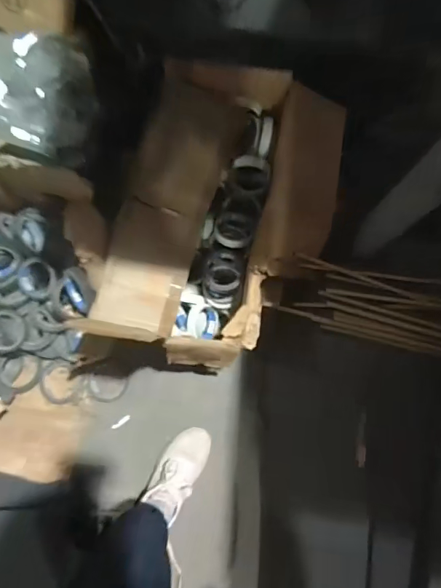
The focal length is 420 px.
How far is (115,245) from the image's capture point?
2.794 ft

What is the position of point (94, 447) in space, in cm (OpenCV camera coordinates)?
(-30.2, 36.8, 100.1)

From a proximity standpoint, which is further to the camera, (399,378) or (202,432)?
(202,432)

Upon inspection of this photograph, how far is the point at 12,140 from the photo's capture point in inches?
34.42

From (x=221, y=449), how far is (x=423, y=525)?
453mm

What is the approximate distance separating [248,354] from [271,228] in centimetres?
31.6

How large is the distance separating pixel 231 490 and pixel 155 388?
30.3cm

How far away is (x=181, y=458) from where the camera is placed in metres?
0.939

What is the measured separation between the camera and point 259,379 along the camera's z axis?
0.991 m

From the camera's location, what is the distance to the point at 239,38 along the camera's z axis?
2.990 ft

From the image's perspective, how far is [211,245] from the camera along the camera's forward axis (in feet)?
3.109

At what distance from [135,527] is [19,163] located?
72.6cm

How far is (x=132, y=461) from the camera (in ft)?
3.348

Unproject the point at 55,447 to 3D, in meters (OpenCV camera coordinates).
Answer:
(-0.366, 0.341, 0.929)

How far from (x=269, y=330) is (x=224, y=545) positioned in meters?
0.526

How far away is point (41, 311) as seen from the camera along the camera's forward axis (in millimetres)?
952

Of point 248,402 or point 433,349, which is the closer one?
point 433,349

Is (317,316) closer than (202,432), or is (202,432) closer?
(317,316)

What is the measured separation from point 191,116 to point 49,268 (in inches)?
18.61

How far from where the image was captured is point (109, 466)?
39.70 inches

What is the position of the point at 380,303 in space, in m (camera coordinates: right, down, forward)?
(0.350, 0.021, 0.914)
